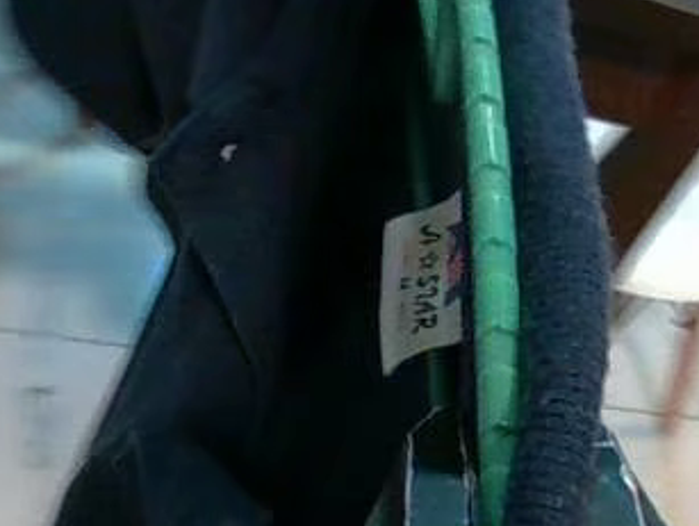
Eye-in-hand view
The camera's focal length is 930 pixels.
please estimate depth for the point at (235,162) around 154 mm
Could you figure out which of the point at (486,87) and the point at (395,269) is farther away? the point at (395,269)
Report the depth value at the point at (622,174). around 579 mm
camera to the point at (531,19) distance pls around 95 mm
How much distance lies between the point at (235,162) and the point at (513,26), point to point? around 70 mm
